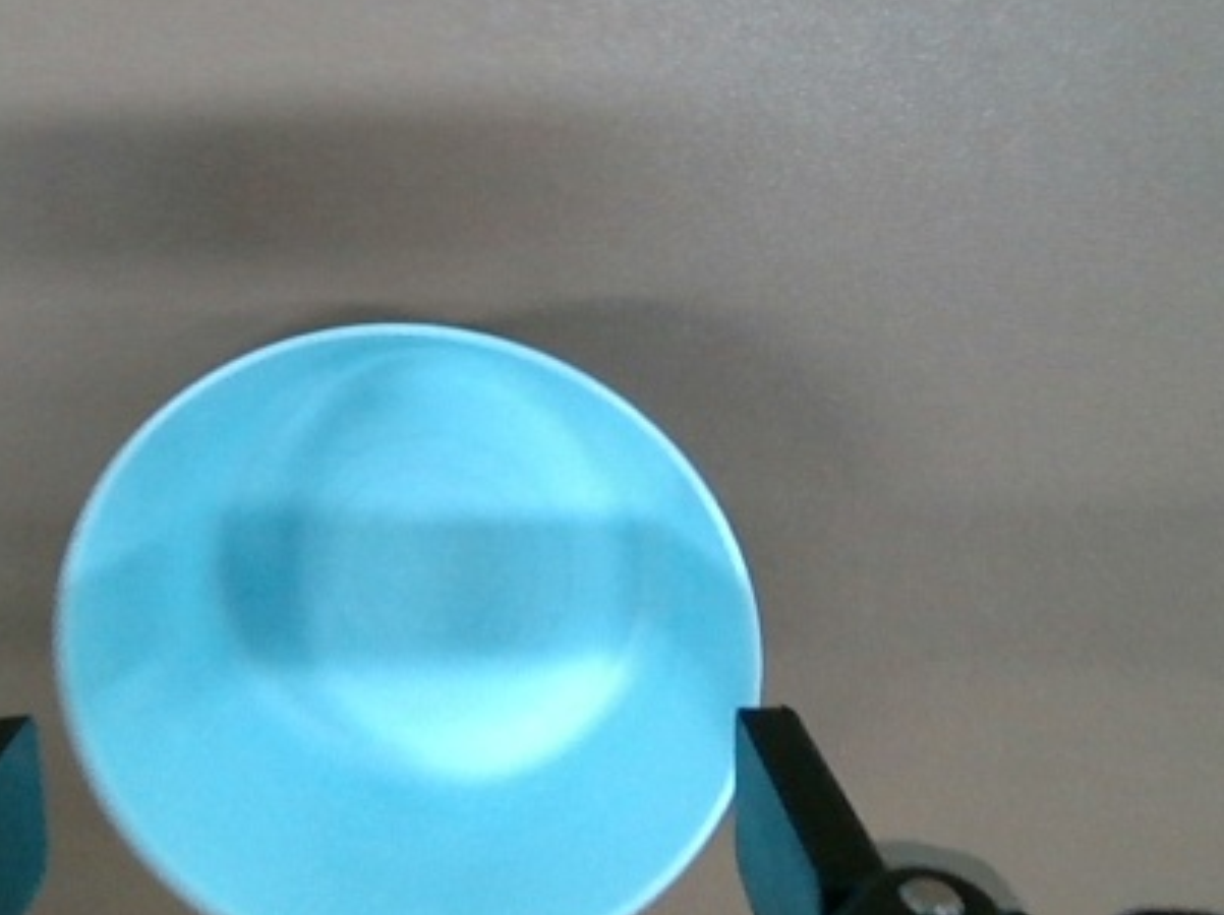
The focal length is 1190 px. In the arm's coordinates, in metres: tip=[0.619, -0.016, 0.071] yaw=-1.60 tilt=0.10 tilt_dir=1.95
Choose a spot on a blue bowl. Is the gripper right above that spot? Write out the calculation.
Blue bowl: pixel (410, 623)
Going straight down, the gripper lands at: (443, 562)
Offset right in the picture ≈ -0.007 m
Offset up in the picture ≈ -0.013 m
Picture right, in the arm's axes = (cos(yaw), sin(yaw)) = (cos(-1.60), sin(-1.60)) = (-0.029, -1.000)
Picture up, in the arm's axes = (-sin(yaw), cos(yaw)) = (1.000, -0.029)
Move = offset right · picture right + offset up · picture up = -0.007 · (-0.029, -1.000) + (-0.013) · (1.000, -0.029) = (-0.013, 0.007) m
New position = tip + move = (0.619, -0.016) + (-0.013, 0.007) = (0.606, -0.009) m
Length of the move = √((-0.013)² + 0.007²) = 0.015 m
Lined up (within 0.02 m)? 0.015 < 0.02, so yes
